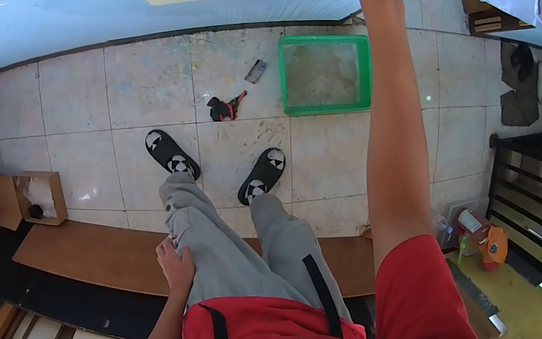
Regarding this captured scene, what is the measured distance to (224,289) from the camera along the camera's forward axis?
572mm

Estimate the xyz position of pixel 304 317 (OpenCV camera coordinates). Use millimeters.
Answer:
(67, 269, 486)

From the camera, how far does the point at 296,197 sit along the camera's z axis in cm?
140.2

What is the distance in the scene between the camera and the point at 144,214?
135.0 cm

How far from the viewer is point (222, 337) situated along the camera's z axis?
424 millimetres

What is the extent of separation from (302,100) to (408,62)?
971mm

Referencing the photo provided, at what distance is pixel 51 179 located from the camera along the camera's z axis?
1203 mm

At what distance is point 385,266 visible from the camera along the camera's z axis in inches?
11.04

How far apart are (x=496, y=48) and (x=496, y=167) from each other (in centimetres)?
75.2

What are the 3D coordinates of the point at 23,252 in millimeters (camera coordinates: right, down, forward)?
(-1243, 490, 1070)

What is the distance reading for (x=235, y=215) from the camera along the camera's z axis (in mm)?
1415

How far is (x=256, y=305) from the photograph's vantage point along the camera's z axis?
0.495 meters

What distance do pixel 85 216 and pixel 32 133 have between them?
54.5cm

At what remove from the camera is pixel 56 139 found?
1.197 m

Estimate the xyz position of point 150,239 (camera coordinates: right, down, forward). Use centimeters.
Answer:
(-60.6, 37.2, 138.9)
